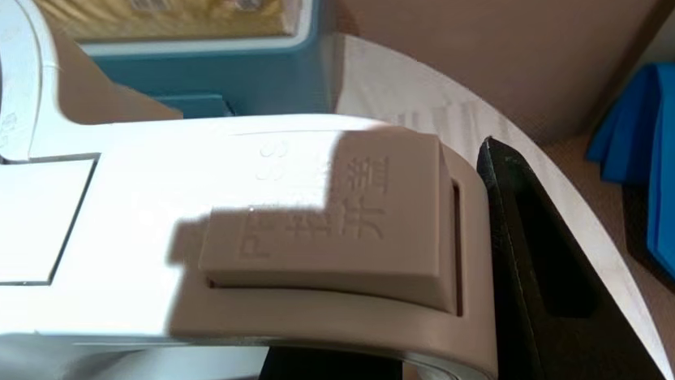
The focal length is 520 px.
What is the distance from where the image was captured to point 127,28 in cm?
30.3

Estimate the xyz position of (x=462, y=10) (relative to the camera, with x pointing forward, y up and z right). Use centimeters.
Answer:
(49.0, 17.3, 12.0)

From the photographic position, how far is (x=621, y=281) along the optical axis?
0.286 metres

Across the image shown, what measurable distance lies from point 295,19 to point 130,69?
102 millimetres

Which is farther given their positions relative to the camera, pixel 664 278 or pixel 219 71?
pixel 664 278

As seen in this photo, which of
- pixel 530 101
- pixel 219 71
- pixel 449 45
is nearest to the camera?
pixel 219 71

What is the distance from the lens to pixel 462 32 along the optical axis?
52.0 centimetres

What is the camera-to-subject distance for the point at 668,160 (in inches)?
19.05

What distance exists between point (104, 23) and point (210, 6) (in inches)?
2.49

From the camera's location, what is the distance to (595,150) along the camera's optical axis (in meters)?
0.637

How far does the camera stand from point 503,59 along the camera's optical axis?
1.863ft

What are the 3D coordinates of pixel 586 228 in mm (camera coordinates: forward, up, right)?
(305, -24, 152)

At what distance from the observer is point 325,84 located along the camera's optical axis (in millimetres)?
345

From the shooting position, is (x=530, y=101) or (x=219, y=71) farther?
(x=530, y=101)

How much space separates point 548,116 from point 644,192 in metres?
0.159

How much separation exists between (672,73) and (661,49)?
6.7 centimetres

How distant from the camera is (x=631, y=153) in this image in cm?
58.2

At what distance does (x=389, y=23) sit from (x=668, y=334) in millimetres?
454

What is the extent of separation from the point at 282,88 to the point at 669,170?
0.397 meters

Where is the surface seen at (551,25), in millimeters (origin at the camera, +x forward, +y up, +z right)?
(525, 173, 225)

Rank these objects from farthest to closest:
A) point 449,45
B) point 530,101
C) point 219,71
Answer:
point 530,101 > point 449,45 > point 219,71

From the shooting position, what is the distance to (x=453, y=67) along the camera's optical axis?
57.3 cm
